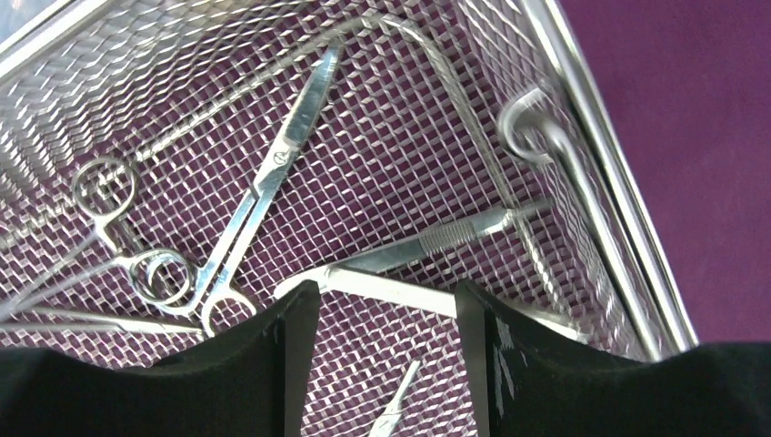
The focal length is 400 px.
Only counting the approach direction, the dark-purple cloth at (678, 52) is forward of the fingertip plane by 0.059m.
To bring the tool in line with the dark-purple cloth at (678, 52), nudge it right.
